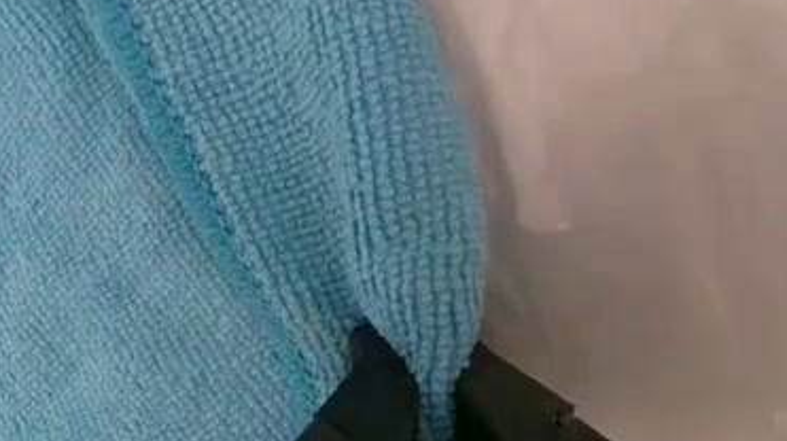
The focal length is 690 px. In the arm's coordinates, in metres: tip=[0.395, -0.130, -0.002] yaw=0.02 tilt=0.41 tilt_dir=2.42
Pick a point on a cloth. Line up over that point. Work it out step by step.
Cloth: pixel (73, 157)
Where the gripper would land: (432, 364)
Gap right in the image ~ -0.070 m
Gap up in the image ~ 0.036 m
Image right, in the arm's axes = (cos(yaw), sin(yaw)) = (cos(0.02), sin(0.02)) = (1.000, 0.020)
Image up, in the arm's axes = (-sin(yaw), cos(yaw)) = (-0.020, 1.000)
Move = gap right * image right + gap up * image up = -0.070 * (1.000, 0.020) + 0.036 * (-0.020, 1.000) = (-0.071, 0.035) m
New position = tip + move = (0.395, -0.130) + (-0.071, 0.035) = (0.324, -0.095) m
Length of the move = sqrt((-0.071)**2 + 0.035**2) = 0.079 m
Lined up before the move (within 0.02 m)? 0.079 >= 0.02, so no
